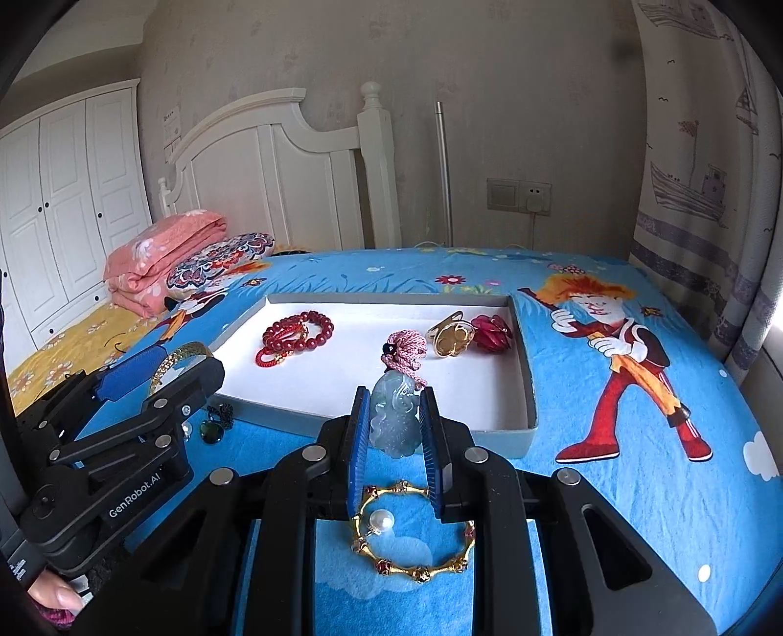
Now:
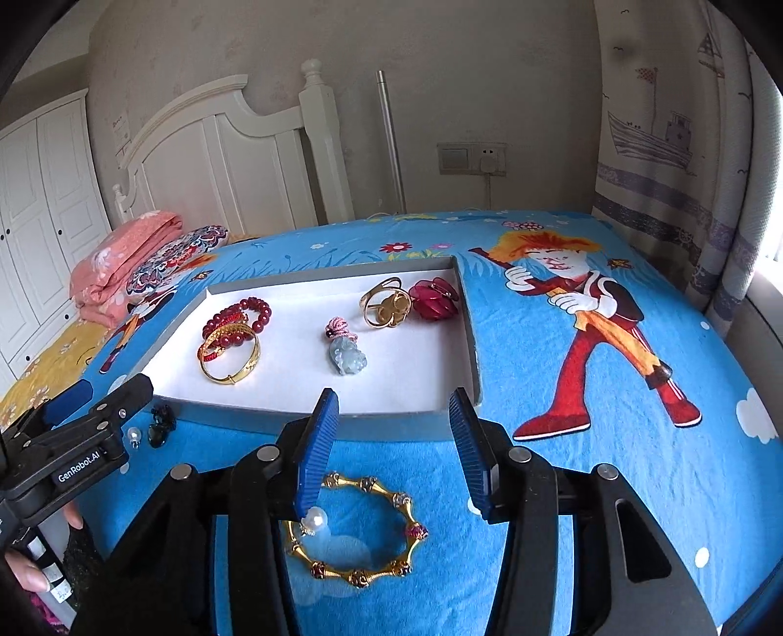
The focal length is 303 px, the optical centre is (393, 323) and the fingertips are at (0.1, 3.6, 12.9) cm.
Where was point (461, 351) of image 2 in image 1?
[515, 382]
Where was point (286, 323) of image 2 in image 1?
[347, 339]
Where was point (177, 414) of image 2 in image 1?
[236, 413]
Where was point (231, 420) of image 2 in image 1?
[292, 424]
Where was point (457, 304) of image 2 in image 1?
[510, 340]
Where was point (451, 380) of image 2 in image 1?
[506, 407]
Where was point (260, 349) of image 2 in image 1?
[321, 361]
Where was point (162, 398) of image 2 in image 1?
[221, 396]
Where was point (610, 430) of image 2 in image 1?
[635, 459]
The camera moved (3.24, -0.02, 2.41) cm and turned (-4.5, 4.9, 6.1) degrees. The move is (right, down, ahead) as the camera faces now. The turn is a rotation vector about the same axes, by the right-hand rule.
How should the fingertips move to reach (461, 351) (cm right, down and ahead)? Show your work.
In image 1: (515, 382)
Lens distortion: too large to triangulate
Depth ≈ 20.9 cm
Right of the camera = (x - centre x) × depth / focal length = (461 - 393) × 20.9 / 303 = 4.7 cm
Down from the camera = (y - centre y) × depth / focal length = (351 - 323) × 20.9 / 303 = 1.9 cm
From the fingertips = (right, down, depth) - fingertips = (4.7, 1.9, 20.9) - (0.1, 3.6, 12.9) = (4.6, -1.7, 8.0) cm
Would the fingertips close on that exact spot? no
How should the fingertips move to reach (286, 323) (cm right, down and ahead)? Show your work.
In image 1: (347, 339)
Lens distortion: too large to triangulate
Depth ≈ 27.6 cm
Right of the camera ≈ -10.2 cm
Down from the camera ≈ 0.0 cm
From the fingertips = (right, down, depth) - fingertips = (-10.2, 0.0, 27.6) - (0.1, 3.6, 12.9) = (-10.3, -3.6, 14.7) cm
Would the fingertips close on that exact spot? no
